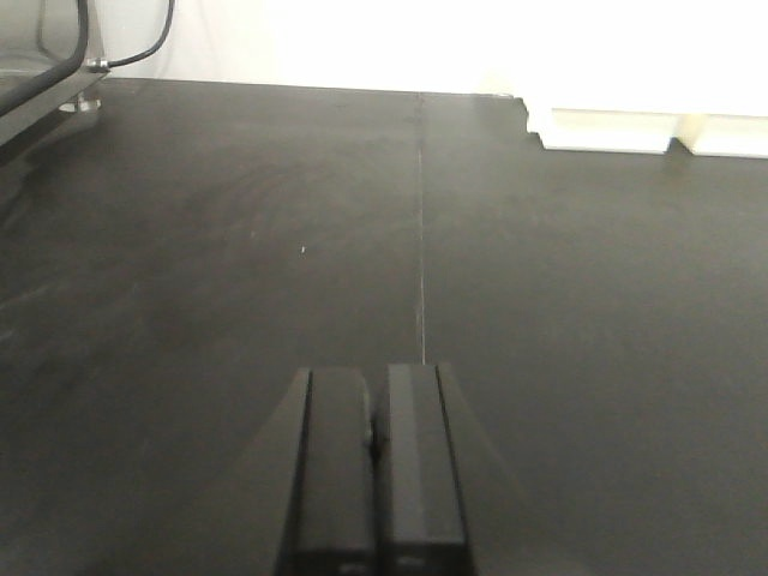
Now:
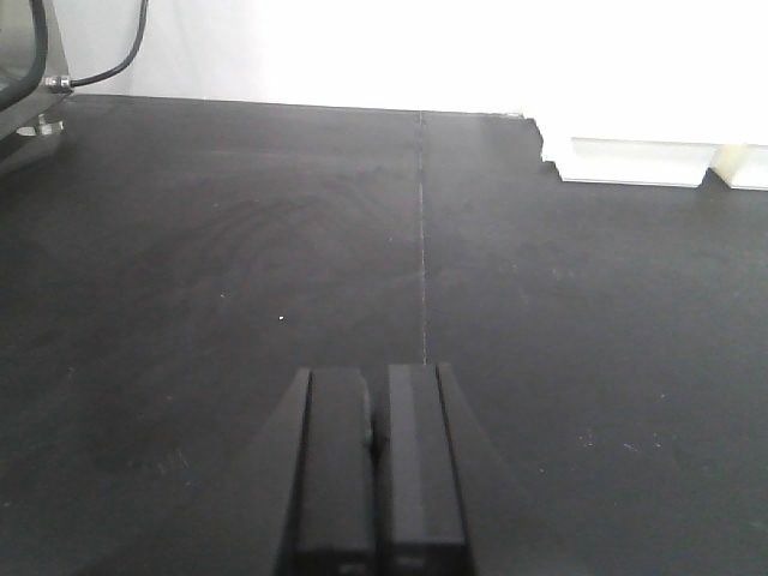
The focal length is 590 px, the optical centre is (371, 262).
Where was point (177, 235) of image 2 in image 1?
[210, 189]
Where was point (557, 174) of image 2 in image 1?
[540, 143]
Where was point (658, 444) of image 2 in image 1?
[607, 334]
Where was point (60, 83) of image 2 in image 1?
[99, 64]
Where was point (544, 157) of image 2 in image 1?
[529, 129]
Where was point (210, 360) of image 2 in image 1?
[246, 278]
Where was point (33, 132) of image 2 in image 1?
[73, 108]
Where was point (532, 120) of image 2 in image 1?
[520, 99]
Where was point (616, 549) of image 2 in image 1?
[566, 398]
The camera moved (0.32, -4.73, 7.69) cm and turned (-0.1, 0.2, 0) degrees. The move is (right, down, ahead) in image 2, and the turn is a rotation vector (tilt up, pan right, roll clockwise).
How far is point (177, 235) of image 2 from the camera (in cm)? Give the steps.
In image 1: (210, 189)
Lens distortion: small
Corrected for the turn = (210, 189) rotated by (0.1, -0.2, 0) degrees = (208, 188)
Parallax in y = 188 - 235 = -47 px
Pixels from centre = 188 - 262 = -74 px
Depth = (focal length × move down - pixels from centre × move ahead) / parallax = (590 × (-4.73) - (-74) × 7.69) / (-47) = (-2790.7 - (-569.06)) / (-47) = -2221.64 / (-47) = 47.3 cm
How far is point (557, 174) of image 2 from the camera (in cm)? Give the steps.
In image 1: (540, 143)
Lens distortion: small
Corrected for the turn = (540, 143) rotated by (0.1, -0.2, 0) degrees = (538, 142)
Parallax in y = 142 - 174 = -32 px
Pixels from centre = 142 - 262 = -120 px
Depth = (focal length × move down - pixels from centre × move ahead) / parallax = (590 × (-4.73) - (-120) × 7.69) / (-32) = (-2790.7 - (-922.8)) / (-32) = -1867.9 / (-32) = 58.4 cm
